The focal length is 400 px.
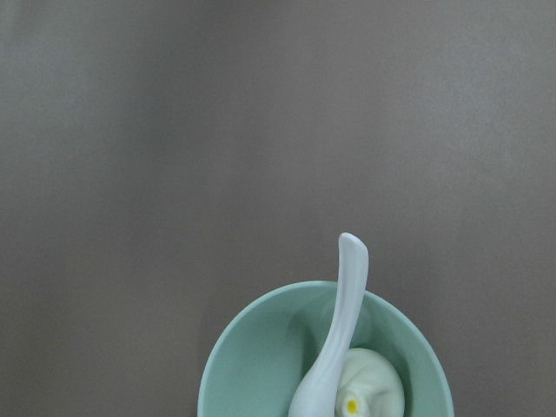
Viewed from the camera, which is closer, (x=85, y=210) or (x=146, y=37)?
(x=85, y=210)

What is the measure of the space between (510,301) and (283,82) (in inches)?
9.38

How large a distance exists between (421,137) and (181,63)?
0.723 feet

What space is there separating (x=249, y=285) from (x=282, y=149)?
111mm

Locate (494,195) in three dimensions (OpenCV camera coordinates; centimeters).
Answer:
(15.5, -0.8, 28.9)

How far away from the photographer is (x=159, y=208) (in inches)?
12.71

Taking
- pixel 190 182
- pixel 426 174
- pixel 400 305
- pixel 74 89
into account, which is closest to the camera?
pixel 400 305

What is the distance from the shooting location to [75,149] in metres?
0.352

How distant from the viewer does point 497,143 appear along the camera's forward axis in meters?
0.301

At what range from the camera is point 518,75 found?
31.6cm

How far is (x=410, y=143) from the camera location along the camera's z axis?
31.0cm

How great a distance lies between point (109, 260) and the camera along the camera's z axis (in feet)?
1.033

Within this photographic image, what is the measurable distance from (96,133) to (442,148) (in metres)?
0.290

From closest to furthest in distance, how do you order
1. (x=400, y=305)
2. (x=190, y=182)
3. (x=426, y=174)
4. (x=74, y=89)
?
(x=400, y=305) → (x=426, y=174) → (x=190, y=182) → (x=74, y=89)

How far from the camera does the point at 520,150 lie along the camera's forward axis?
0.297m

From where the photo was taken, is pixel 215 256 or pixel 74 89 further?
pixel 74 89

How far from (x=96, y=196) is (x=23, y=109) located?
12.7cm

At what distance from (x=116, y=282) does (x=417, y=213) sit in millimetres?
232

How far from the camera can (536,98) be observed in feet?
1.009

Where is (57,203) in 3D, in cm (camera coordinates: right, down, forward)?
(-18.6, -0.3, 33.7)

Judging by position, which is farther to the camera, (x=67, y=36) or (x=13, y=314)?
(x=67, y=36)

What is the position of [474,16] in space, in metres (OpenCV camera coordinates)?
(0.165, -0.161, 0.338)

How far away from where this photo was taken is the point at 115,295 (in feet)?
1.001
